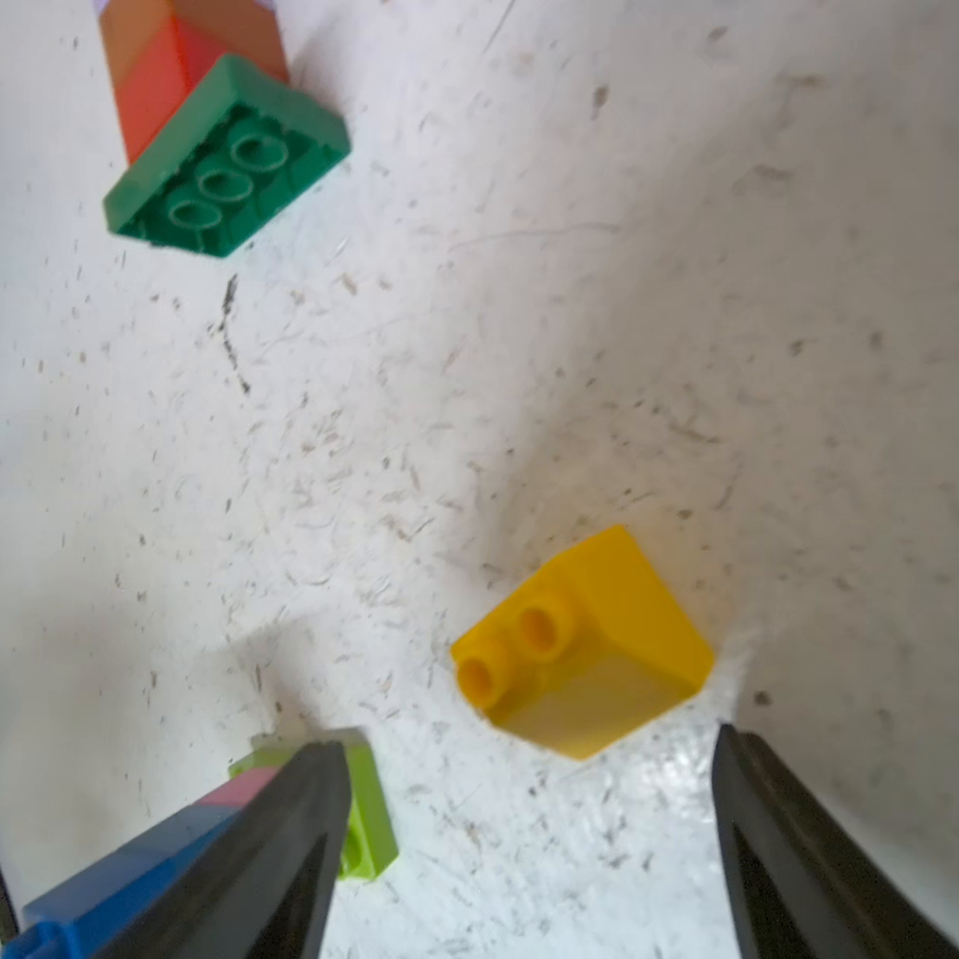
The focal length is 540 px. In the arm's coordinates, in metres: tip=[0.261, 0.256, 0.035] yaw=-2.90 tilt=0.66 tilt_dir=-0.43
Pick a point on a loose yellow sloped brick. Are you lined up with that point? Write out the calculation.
Loose yellow sloped brick: at (585, 645)
Going straight down, the gripper lands at: (549, 748)
Error right in the image ≈ 0.011 m
Error up in the image ≈ 0.023 m
Image right, in the arm's axes = (cos(yaw), sin(yaw)) = (cos(-2.90), sin(-2.90)) = (-0.971, -0.239)
Image up, in the arm's axes = (-sin(yaw), cos(yaw)) = (0.239, -0.971)
Move = error right · image right + error up · image up = 0.011 · (-0.971, -0.239) + 0.023 · (0.239, -0.971) = (-0.005, -0.025) m
New position = tip + move = (0.261, 0.256) + (-0.005, -0.025) = (0.256, 0.231) m
Distance to move = √((-0.005)² + (-0.025)²) = 0.025 m
Lined up (within 0.02 m)? 0.025 ≥ 0.02, so no
